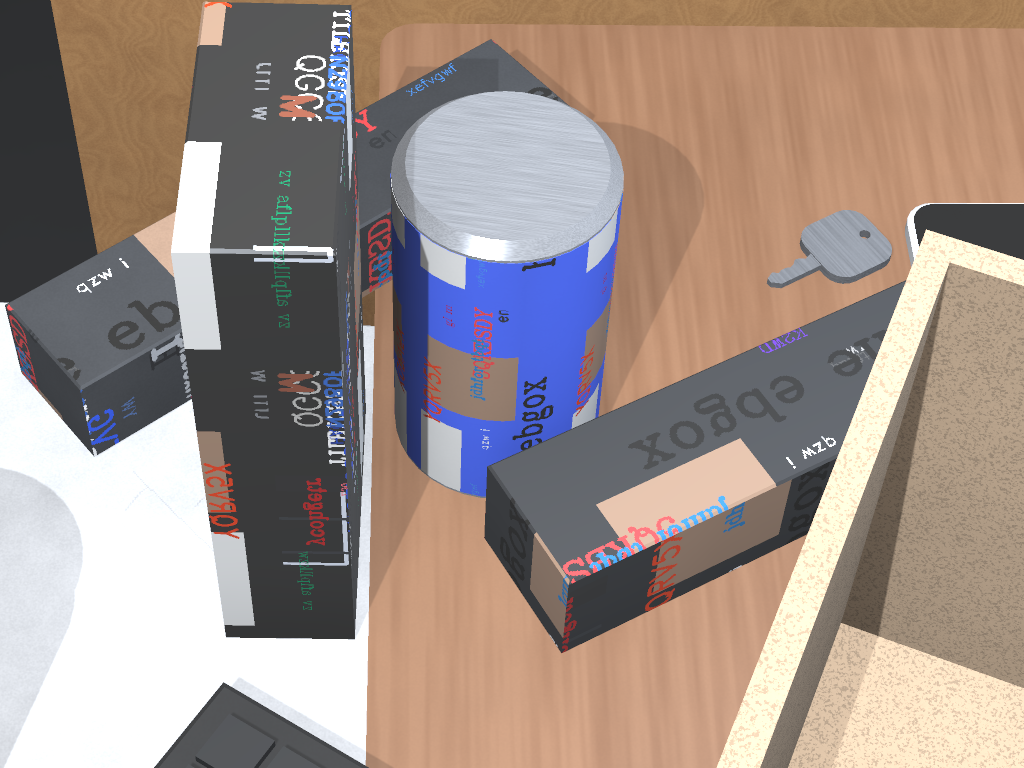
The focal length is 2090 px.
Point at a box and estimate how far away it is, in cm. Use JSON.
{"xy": [275, 312], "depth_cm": 51.0}
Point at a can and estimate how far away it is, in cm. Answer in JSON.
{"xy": [499, 279], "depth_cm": 57.8}
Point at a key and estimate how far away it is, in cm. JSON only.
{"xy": [838, 250], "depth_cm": 73.2}
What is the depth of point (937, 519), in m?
0.583
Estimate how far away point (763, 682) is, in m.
0.434
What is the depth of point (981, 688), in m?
0.626
